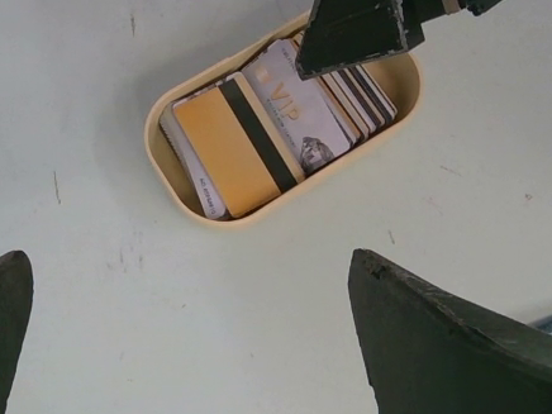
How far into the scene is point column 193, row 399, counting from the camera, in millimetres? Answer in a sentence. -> From the viewpoint of this photo, point column 193, row 399 is 357 mm away.
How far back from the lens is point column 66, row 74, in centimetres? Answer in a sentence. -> Point column 66, row 74 is at a depth of 39.1 cm.
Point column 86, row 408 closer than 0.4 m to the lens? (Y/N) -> Y.
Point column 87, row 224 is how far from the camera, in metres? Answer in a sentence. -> Seen from the camera, point column 87, row 224 lies at a depth of 0.371 m.
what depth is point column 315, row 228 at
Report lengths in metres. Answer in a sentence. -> Measured from the camera, point column 315, row 228 is 0.392 m away.
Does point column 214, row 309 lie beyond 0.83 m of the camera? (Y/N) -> N.
